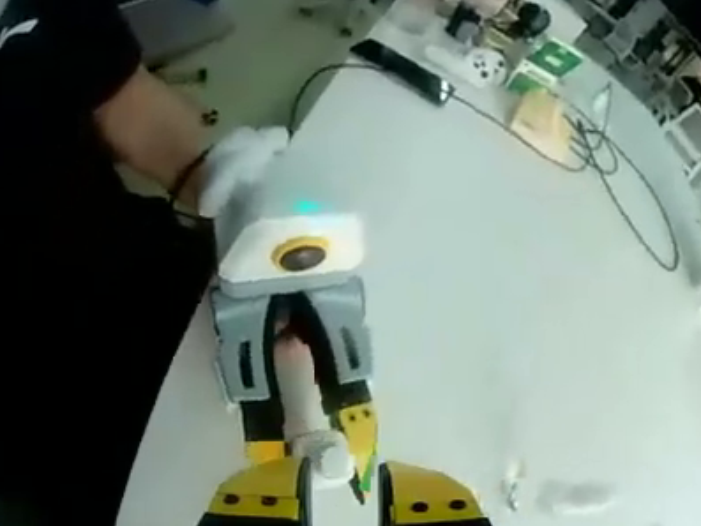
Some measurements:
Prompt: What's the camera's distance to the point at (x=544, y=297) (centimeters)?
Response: 37.9 cm

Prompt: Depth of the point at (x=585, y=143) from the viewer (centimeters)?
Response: 64.0 cm

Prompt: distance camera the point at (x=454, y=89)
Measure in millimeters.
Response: 524 mm

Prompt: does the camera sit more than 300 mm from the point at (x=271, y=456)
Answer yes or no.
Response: No

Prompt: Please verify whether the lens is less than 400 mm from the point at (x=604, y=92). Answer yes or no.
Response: No

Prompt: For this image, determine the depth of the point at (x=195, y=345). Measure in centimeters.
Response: 24.4 cm

